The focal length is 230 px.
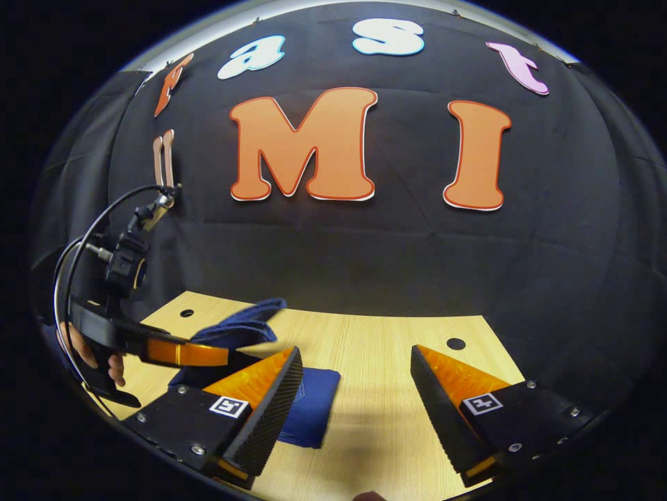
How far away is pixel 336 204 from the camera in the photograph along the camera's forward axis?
493 mm

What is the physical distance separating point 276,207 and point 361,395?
52.2cm

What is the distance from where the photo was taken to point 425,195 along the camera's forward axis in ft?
1.427

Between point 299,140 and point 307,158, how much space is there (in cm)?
5.4

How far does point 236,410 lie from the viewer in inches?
2.40

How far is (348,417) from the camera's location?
309 millimetres

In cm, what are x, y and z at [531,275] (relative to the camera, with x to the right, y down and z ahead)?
(55.5, 7.8, 44.1)

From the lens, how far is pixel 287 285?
2.139 feet

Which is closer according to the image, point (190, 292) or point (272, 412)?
point (272, 412)

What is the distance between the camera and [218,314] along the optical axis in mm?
670

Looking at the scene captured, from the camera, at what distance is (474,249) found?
1.522 ft

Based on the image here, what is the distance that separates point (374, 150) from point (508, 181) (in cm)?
31.2

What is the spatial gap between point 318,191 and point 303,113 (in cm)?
21.3

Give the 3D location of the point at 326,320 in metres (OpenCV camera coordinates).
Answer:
(-0.025, 0.240, 0.646)

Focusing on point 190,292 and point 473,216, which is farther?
point 190,292

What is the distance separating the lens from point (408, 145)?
392 millimetres

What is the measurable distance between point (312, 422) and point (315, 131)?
647 millimetres

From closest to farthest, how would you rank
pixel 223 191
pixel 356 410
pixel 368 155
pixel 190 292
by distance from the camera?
pixel 356 410
pixel 368 155
pixel 223 191
pixel 190 292

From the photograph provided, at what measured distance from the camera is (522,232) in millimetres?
401

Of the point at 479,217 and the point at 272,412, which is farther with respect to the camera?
the point at 479,217

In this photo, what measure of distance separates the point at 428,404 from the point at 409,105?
1.701 ft

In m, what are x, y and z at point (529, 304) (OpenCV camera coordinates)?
(0.613, 0.190, 0.478)

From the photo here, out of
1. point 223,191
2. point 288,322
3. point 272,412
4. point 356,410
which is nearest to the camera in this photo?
point 272,412
